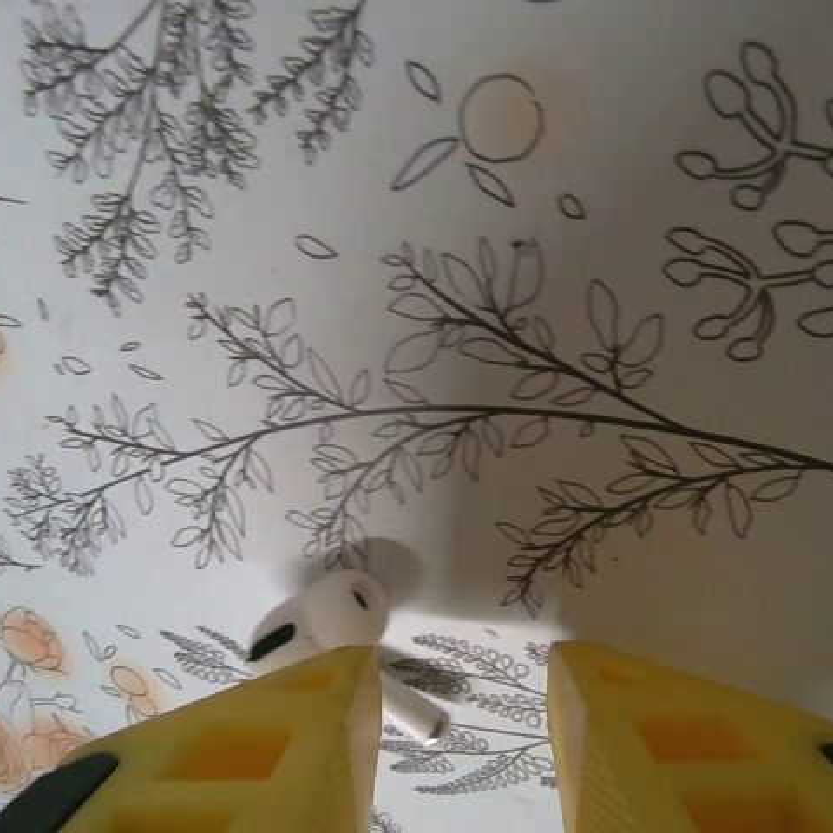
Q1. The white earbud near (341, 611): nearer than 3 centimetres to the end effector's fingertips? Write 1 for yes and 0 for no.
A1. 1

